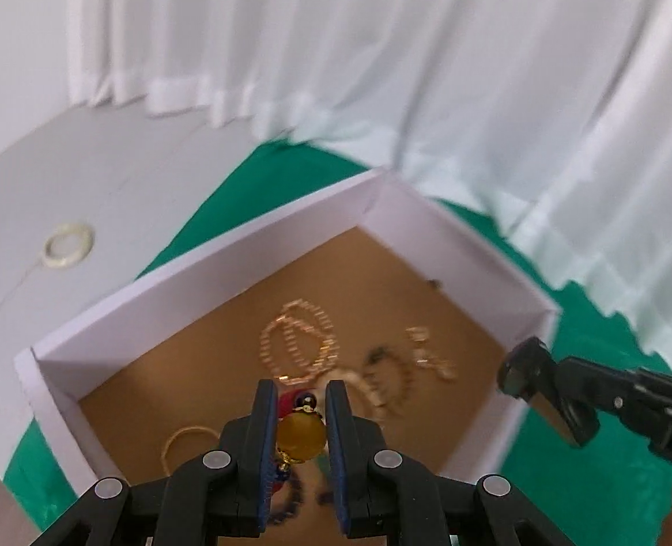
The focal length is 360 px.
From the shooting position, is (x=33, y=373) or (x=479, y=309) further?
(x=479, y=309)

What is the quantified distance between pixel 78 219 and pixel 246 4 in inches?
18.47

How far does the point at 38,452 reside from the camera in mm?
213

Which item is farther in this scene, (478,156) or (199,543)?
(478,156)

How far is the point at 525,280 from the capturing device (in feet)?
1.344

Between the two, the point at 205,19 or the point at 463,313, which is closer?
the point at 463,313

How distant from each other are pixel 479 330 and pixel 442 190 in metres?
0.302

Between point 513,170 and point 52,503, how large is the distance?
0.807 meters

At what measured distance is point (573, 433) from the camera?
14.3 cm

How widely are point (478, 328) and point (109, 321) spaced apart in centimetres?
44.8

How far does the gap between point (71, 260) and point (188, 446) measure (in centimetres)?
29.2

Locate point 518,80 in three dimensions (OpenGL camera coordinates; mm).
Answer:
(313, 326, -477)

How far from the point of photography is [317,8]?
49.2 centimetres

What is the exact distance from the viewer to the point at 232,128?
2.219 feet

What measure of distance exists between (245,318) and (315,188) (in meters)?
0.282

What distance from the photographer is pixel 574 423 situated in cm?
14.4

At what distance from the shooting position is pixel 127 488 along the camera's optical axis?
0.059 m

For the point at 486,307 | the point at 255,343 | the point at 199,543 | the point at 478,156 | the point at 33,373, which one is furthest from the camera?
the point at 478,156

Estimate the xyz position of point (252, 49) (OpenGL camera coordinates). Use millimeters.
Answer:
(-146, 432, -572)

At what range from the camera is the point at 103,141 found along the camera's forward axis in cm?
55.6

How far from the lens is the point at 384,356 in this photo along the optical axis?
39.6 cm

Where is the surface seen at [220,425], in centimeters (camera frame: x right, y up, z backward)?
(-10.5, -14.0, -29.4)

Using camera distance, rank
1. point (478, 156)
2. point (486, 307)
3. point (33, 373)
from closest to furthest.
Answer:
point (33, 373) < point (486, 307) < point (478, 156)
